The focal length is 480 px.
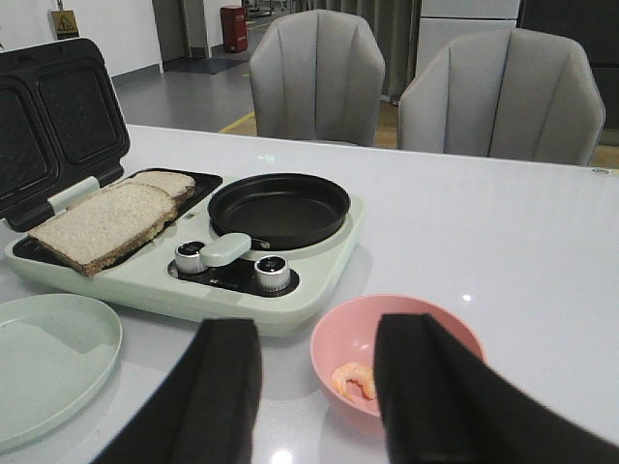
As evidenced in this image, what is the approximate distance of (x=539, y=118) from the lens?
1.193 metres

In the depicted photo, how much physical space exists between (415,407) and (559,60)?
129.6 centimetres

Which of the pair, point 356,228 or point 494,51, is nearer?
point 356,228

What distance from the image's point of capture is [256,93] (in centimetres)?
172.8

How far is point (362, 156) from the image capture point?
890 mm

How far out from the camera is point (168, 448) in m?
0.069

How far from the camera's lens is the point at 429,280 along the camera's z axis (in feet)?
1.778

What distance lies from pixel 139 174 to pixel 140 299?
24.8cm

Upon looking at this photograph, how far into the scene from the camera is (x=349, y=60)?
67.72 inches

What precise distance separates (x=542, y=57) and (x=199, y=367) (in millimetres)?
1318

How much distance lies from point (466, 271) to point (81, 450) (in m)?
0.423

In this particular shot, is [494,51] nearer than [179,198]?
No

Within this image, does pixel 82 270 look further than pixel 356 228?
No

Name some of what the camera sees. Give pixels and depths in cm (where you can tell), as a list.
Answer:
- shrimp (354,380): 39.5 cm
- pink bowl (387,307)

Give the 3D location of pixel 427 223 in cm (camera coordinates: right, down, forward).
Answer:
(16.6, 0.4, 66.0)

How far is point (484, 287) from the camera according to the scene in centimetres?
53.1

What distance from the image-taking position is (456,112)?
1278mm

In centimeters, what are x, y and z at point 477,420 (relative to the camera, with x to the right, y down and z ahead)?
(2.6, 3.1, 7.5)
